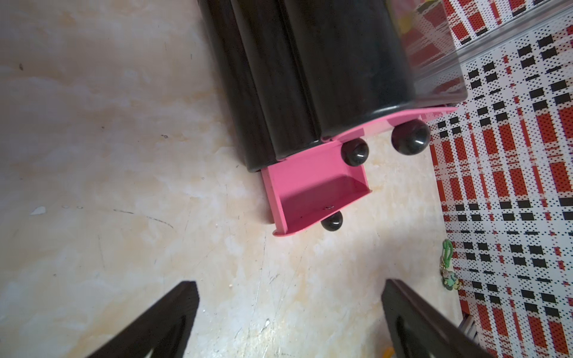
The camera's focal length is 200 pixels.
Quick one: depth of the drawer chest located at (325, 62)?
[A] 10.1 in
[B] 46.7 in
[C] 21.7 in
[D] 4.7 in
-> D
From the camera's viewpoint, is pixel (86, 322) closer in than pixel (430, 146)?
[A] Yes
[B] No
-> A
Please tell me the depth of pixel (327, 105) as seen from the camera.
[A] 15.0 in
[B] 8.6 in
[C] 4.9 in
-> C
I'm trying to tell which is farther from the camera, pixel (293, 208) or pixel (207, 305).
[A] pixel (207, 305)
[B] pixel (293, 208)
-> B
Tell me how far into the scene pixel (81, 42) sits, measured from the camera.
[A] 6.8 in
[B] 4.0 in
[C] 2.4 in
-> A
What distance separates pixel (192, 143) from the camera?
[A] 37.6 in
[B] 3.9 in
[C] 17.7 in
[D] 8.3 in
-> D
